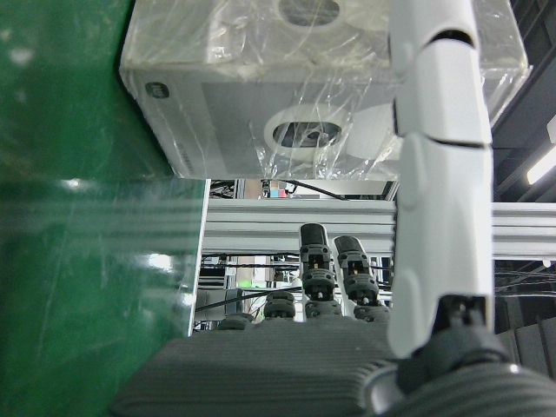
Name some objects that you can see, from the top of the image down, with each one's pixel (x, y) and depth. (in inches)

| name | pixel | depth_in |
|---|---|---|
| white plastic-wrapped box | [227, 89] | 5.9 |
| aluminum profile beam | [521, 231] | 17.6 |

